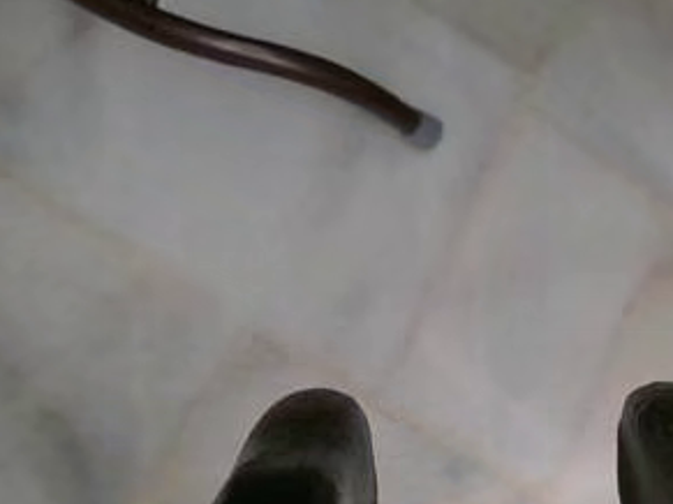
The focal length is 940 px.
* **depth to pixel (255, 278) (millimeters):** 708
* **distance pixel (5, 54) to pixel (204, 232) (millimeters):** 208
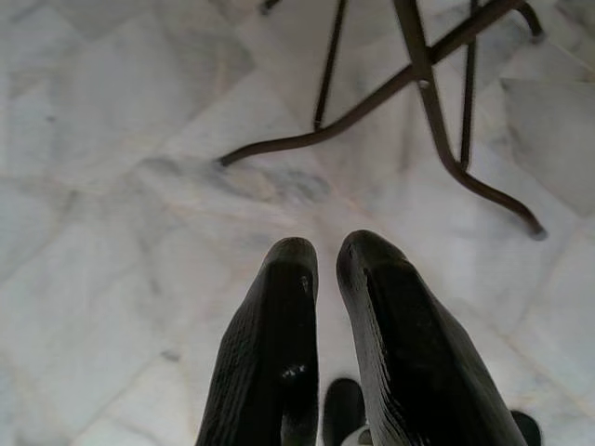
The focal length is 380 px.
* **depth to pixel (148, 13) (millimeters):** 907
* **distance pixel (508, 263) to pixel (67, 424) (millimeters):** 829
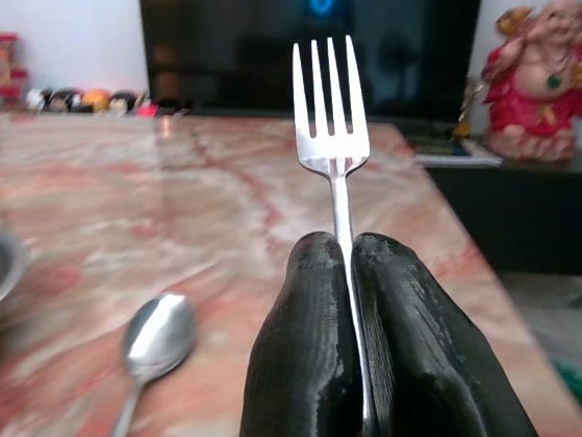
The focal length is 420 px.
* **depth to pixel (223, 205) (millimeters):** 450
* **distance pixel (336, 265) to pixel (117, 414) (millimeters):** 181
